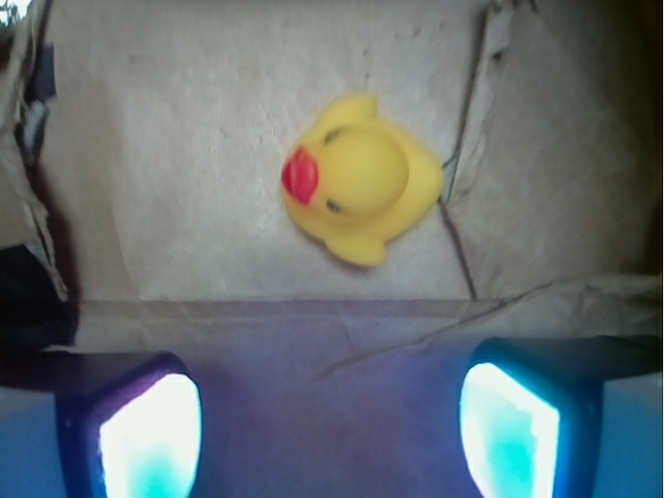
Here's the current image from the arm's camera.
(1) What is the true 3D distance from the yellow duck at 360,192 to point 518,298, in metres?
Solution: From the yellow duck at 360,192 to point 518,298 it is 0.053 metres.
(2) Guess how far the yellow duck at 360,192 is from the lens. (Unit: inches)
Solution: The yellow duck at 360,192 sits 2.5 inches from the camera.
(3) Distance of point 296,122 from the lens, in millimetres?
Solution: Point 296,122 lies at roughly 80 millimetres from the camera.
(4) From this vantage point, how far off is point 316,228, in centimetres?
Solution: From the viewpoint of this photo, point 316,228 is 7.4 centimetres away.
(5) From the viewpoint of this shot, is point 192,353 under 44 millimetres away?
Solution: no
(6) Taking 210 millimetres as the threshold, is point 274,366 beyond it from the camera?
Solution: no
